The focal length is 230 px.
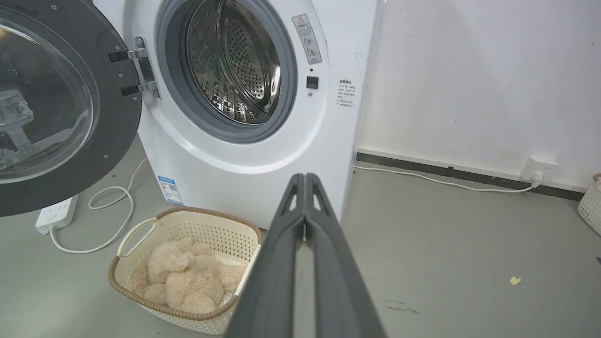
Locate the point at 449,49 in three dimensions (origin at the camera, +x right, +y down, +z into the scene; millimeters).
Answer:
(495, -389, 753)

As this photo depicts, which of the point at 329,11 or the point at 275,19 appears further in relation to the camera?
the point at 275,19

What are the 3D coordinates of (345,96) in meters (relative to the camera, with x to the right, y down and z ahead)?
(0.081, -0.126, 0.413)

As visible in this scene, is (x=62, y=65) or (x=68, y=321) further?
(x=68, y=321)

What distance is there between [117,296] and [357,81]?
2.464 ft

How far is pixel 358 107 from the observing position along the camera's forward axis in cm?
41.7

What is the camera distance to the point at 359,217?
0.81 metres

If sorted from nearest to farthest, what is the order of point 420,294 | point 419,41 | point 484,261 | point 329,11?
point 329,11
point 420,294
point 484,261
point 419,41

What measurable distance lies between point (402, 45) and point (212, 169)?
29.43 inches

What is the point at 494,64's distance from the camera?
28.93 inches

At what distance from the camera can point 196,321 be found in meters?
0.41

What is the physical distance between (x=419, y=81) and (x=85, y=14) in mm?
939

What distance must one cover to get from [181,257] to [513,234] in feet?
3.27

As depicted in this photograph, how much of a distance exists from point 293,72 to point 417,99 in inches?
24.77

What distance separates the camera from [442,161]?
0.96 meters

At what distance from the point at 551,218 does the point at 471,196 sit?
0.876 feet

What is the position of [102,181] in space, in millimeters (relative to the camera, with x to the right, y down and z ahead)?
(-837, 64, 950)

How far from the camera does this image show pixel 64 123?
42.4 centimetres

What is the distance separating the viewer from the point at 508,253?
0.68m

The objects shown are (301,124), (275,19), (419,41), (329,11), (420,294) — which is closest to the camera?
(329,11)

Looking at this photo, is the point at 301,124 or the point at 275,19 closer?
the point at 275,19

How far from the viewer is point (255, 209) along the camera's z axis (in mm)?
668

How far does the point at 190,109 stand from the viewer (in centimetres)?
57.4
